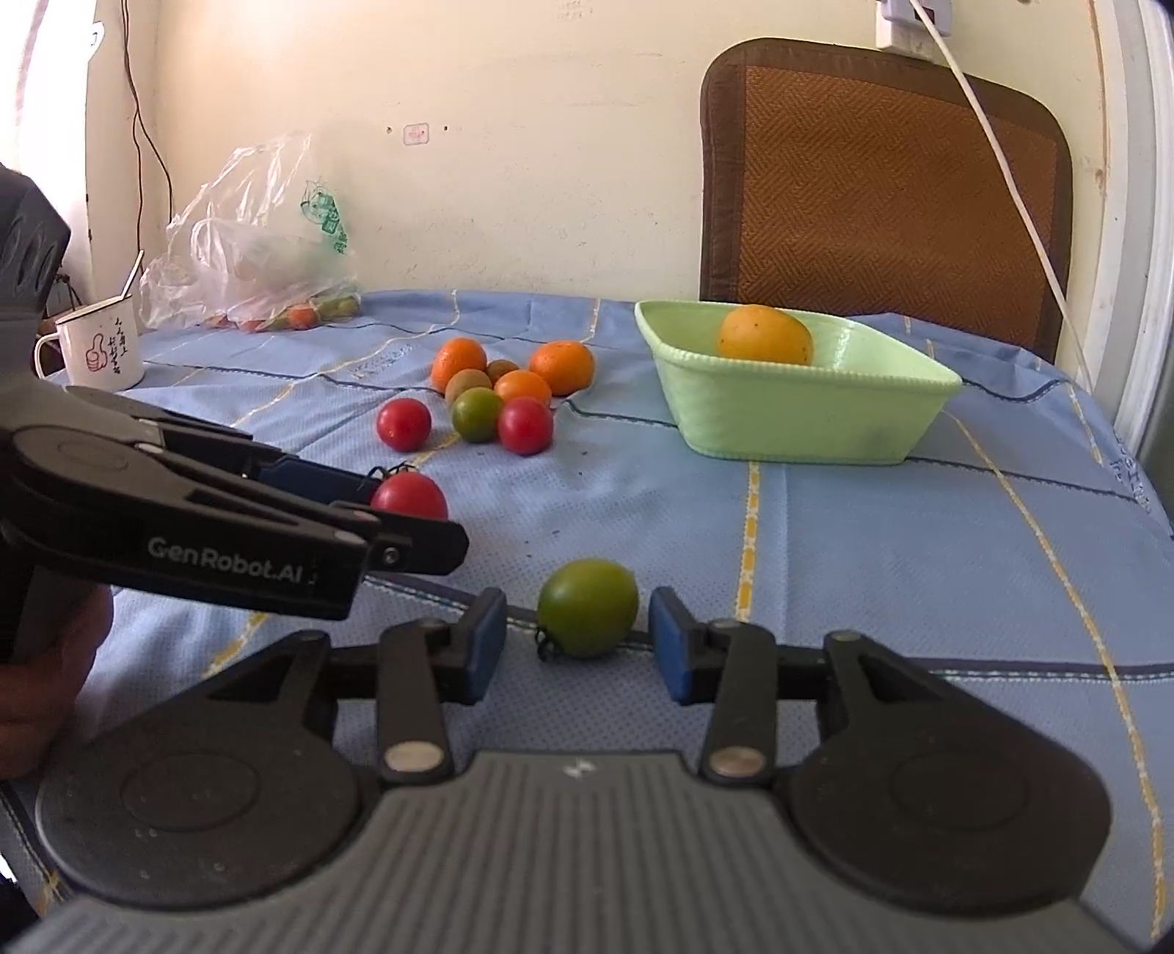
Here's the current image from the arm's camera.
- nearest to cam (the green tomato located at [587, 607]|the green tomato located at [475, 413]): The green tomato located at [587, 607]
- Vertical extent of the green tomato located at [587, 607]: 3.3 cm
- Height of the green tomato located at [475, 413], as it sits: 2.3 cm
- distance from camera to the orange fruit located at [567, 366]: 33.2 cm
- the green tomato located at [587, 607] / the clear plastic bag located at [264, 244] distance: 59.1 cm
